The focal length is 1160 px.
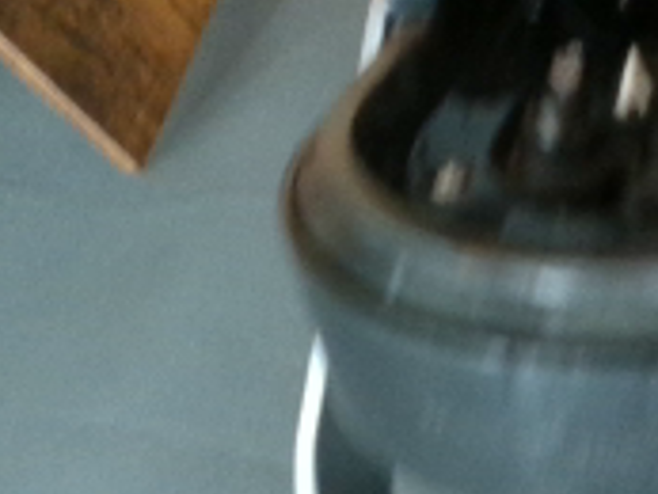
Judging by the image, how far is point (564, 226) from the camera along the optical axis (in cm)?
15.8

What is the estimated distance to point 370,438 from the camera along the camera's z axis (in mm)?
164

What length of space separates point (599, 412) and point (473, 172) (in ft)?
0.163

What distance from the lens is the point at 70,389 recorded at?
0.552 meters

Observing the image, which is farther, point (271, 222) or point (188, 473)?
point (271, 222)

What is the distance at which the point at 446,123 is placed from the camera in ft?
0.633

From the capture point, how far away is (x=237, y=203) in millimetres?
571

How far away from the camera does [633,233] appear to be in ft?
0.502

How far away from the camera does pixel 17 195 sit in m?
0.638

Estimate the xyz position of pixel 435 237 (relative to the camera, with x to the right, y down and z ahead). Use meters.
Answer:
(0.013, -0.001, 0.143)

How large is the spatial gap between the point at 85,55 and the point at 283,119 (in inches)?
4.13

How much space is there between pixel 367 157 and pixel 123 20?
1.558 feet

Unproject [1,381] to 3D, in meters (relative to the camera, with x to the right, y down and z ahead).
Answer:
(-0.158, 0.066, 0.573)

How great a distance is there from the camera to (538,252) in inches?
5.34

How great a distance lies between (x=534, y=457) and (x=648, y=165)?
0.046m

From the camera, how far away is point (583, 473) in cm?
13.8

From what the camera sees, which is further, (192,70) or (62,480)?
(192,70)

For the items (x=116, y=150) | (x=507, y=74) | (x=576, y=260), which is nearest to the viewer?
(x=576, y=260)

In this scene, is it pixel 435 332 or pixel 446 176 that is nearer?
pixel 435 332

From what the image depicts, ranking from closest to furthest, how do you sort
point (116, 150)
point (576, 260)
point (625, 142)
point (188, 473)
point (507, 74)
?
point (576, 260) < point (625, 142) < point (507, 74) < point (188, 473) < point (116, 150)

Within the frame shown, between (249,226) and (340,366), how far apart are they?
15.79 inches

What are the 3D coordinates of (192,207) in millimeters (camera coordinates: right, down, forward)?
(-68, -20, 584)
